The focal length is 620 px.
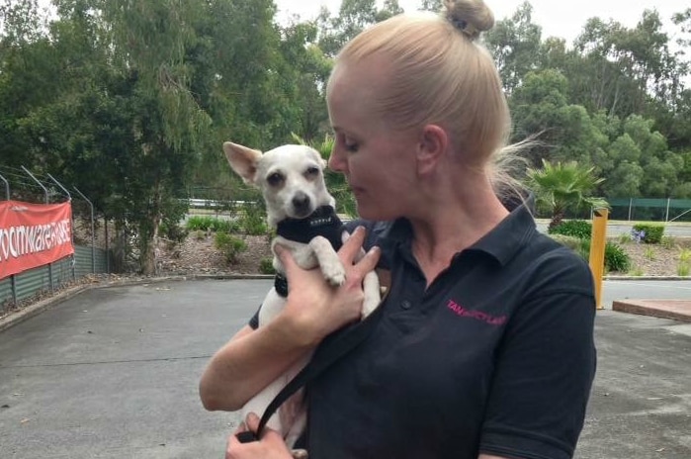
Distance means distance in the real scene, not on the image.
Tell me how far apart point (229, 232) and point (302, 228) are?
19083 millimetres

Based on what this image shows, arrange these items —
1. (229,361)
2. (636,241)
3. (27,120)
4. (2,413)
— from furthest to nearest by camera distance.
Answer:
(636,241), (27,120), (2,413), (229,361)

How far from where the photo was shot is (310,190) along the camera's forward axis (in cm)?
251

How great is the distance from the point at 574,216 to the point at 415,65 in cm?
2055

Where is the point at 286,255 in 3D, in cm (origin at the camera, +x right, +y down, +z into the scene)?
(-19, 8, 196)

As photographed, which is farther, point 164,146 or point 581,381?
point 164,146

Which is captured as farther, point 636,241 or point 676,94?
point 676,94

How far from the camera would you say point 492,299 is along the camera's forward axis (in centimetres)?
128

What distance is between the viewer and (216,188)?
17984 millimetres

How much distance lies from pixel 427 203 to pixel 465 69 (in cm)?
32

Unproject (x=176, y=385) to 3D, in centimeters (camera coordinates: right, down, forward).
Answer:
(-166, 153, 605)

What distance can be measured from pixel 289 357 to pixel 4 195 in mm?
13352

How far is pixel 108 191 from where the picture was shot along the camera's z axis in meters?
16.2

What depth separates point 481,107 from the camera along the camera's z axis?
4.45 ft

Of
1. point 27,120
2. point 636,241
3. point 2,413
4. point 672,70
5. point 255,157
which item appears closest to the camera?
point 255,157

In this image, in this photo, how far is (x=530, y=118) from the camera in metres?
38.4

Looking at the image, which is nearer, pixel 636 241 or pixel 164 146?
pixel 164 146

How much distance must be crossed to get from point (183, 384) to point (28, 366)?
203cm

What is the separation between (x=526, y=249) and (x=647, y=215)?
4521cm

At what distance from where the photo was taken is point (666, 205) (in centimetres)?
4025

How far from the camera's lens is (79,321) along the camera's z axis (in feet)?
31.3

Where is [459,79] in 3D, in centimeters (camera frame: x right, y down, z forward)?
(24, -32, 132)

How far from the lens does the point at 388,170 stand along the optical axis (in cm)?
139
